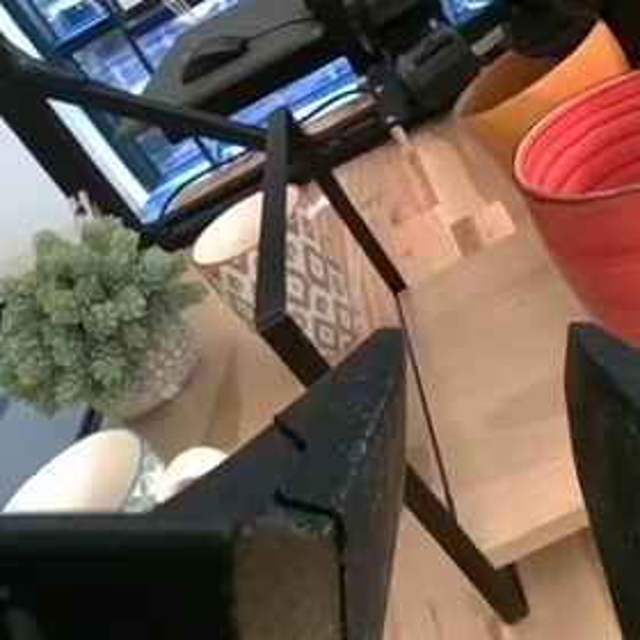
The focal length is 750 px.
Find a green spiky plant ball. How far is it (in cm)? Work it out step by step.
Pixel: (99, 298)
Edges: (16, 398), (138, 247)
Size in the image = √((138 − 16)² + (398 − 247)²) = 194 px
Physical size ≈ 12.6 cm
Depth = focal length × physical size ÷ size in the image = 750 × 12.6 ÷ 194 = 48.7 cm
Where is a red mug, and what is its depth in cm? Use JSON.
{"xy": [613, 156], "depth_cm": 31.4}
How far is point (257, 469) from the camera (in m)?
0.064
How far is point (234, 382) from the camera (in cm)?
54.4
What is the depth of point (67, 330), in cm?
48.6
